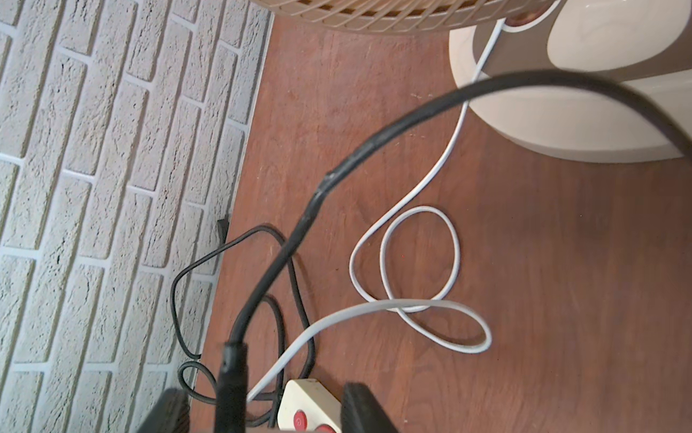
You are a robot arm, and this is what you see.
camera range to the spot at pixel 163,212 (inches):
20.6
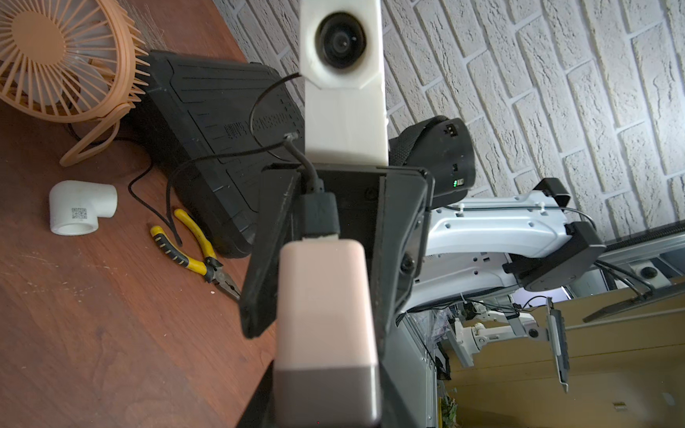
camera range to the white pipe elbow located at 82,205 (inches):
9.2
